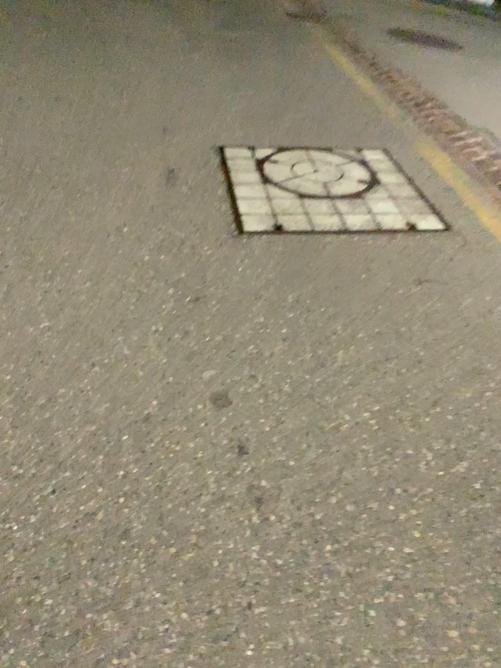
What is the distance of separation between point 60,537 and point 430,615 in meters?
0.95

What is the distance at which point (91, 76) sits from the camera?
4.82 m

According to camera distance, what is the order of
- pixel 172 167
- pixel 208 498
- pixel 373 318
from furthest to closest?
pixel 172 167, pixel 373 318, pixel 208 498

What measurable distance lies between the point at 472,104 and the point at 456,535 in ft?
13.6

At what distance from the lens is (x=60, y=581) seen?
135cm

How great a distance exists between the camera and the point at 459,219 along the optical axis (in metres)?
3.05

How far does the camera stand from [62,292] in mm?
2266

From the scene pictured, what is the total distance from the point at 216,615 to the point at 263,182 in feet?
7.94

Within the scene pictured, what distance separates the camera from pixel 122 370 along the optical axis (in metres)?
1.93

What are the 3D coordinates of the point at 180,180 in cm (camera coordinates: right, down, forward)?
(-40, -84, 318)

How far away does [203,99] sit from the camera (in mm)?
4457

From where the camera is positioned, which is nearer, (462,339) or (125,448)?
(125,448)

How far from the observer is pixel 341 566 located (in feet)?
4.72

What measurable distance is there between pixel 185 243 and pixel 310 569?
1.65 meters

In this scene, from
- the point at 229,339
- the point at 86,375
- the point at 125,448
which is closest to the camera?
the point at 125,448

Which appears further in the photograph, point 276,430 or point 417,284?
point 417,284

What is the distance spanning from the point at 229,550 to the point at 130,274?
1.33 meters

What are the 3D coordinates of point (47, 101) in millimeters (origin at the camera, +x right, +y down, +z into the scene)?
(-1513, -1682, 4148)

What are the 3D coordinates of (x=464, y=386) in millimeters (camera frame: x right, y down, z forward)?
(778, 215, 2008)

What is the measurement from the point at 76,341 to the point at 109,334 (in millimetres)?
125

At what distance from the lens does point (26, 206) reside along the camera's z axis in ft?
9.19

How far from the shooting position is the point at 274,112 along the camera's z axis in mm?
4316
